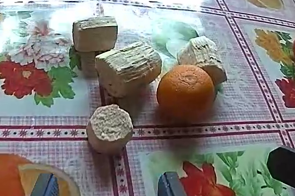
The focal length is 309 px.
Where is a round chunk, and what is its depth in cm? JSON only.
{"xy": [110, 122], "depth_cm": 15.8}
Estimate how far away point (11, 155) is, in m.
0.157
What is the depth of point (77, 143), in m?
0.168
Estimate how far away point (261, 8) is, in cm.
28.7
